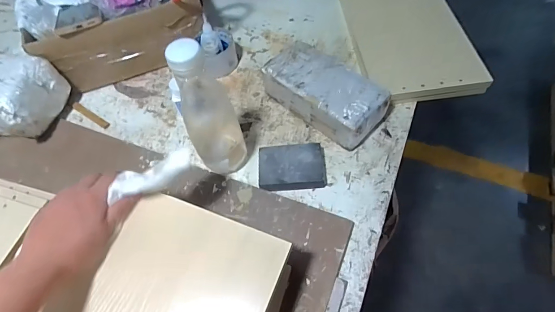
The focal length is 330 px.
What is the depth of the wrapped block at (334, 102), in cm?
56.2
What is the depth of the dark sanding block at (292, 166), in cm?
51.3
